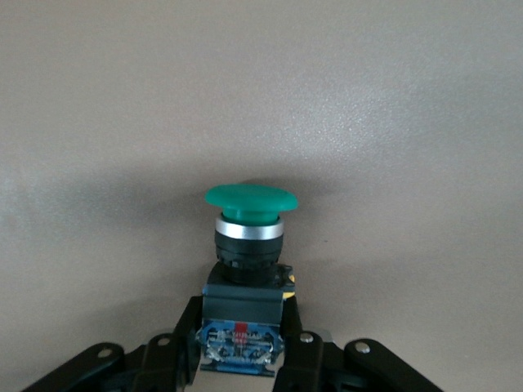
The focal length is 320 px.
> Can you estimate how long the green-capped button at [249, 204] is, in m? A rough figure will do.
It comes to about 0.04m.
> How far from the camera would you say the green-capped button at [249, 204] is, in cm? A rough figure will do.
Around 13cm.
